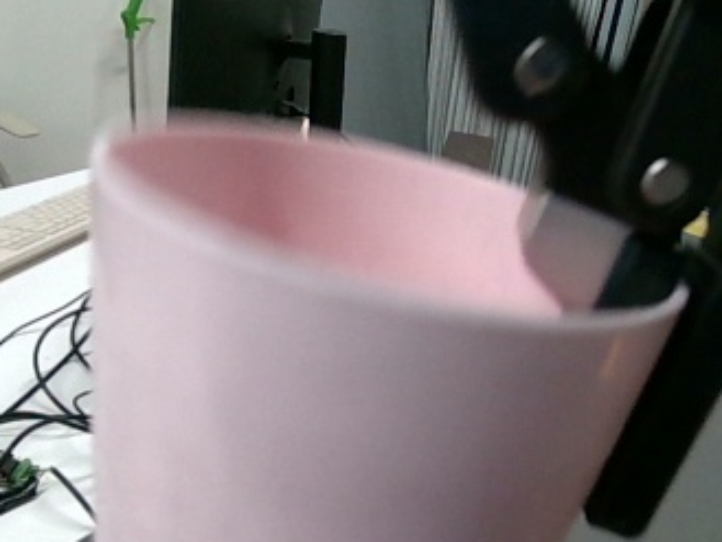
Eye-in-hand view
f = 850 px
1. From where this photo was taken, how far away is the cup near [352, 461]? Measure in inches. Not visible? Then just say null.
In camera coordinates, the cup near [352, 461] has a depth of 3.2 inches.
